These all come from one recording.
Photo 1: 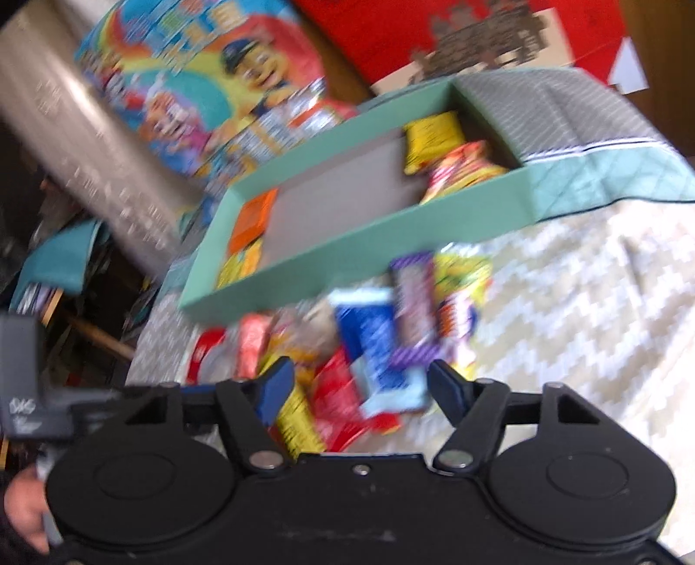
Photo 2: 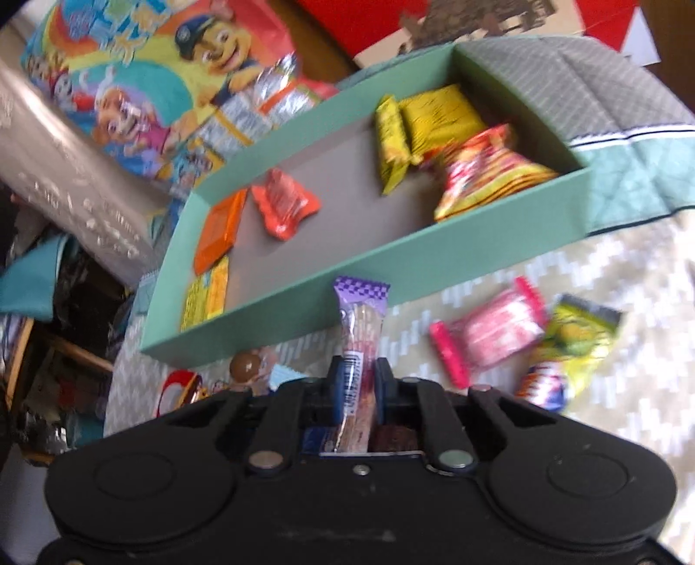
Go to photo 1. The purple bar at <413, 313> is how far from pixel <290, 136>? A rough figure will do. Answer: Around 43 centimetres.
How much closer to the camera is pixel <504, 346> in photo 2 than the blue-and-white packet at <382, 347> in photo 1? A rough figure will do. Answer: 6 centimetres.
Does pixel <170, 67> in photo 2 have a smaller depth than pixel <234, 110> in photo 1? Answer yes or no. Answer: Yes.
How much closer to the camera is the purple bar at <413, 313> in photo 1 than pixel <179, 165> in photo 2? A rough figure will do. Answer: 22 centimetres.
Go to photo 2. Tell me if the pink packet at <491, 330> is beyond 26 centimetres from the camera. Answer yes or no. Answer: No.
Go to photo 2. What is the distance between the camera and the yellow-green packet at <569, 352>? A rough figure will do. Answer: Around 13 centimetres.
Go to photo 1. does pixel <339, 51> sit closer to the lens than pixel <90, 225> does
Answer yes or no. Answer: Yes.
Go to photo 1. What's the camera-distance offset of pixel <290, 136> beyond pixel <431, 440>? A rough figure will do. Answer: Around 32 centimetres.
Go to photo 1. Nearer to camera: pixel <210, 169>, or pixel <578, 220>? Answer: Pixel <578, 220>.
